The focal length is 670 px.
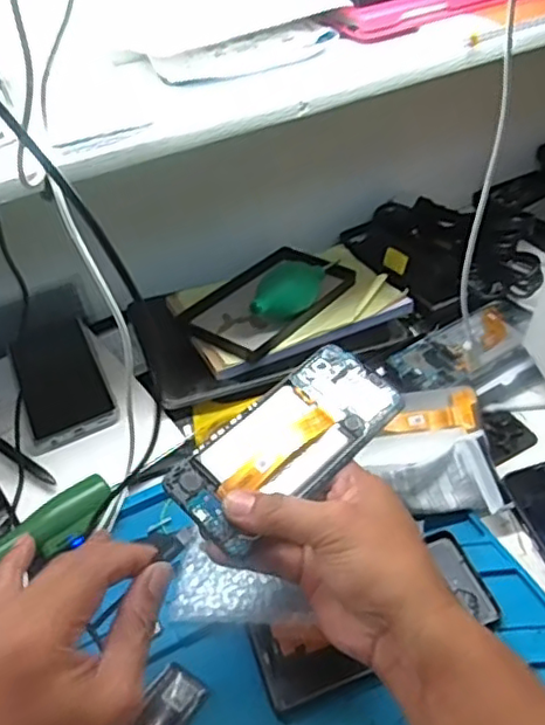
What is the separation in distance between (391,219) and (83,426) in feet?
1.314

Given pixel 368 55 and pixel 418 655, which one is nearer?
pixel 418 655

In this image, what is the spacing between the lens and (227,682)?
0.445 metres

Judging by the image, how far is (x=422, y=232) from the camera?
2.361ft

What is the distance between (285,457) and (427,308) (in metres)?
0.310

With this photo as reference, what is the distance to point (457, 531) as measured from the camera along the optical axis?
50.9 cm

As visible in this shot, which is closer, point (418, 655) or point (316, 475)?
point (418, 655)

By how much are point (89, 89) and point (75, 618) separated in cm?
39.4

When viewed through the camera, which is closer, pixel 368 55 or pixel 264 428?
pixel 264 428

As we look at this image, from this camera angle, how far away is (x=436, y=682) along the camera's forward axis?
336 mm

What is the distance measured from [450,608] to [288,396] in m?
0.168

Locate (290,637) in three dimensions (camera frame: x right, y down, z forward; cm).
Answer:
(1.2, 18.5, 45.6)

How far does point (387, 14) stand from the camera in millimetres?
533

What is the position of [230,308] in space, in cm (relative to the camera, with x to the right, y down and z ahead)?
(-4.1, -5.5, 67.0)

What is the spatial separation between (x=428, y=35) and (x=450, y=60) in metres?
0.047

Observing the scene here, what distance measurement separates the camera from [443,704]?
333 millimetres

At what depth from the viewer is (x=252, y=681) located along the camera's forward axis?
1.453ft

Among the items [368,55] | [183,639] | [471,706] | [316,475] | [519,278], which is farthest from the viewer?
[519,278]

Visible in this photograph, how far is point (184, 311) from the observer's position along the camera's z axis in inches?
26.30

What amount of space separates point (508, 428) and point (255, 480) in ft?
0.889

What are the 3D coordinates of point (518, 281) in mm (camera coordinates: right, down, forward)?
(242, -80, 653)

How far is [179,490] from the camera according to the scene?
41.2 centimetres

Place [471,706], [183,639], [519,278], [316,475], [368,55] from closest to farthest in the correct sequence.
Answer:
[471,706], [316,475], [183,639], [368,55], [519,278]
